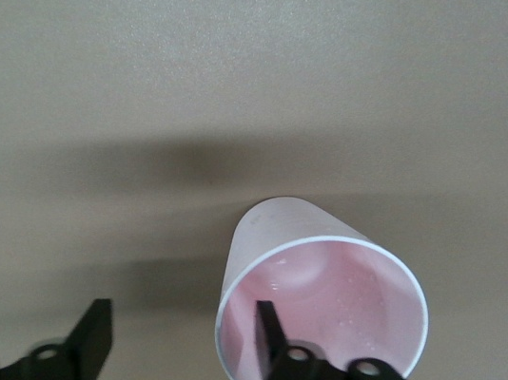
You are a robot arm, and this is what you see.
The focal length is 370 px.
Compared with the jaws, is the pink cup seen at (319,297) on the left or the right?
Right!
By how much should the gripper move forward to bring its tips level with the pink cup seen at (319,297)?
Around 3.2 cm forward.
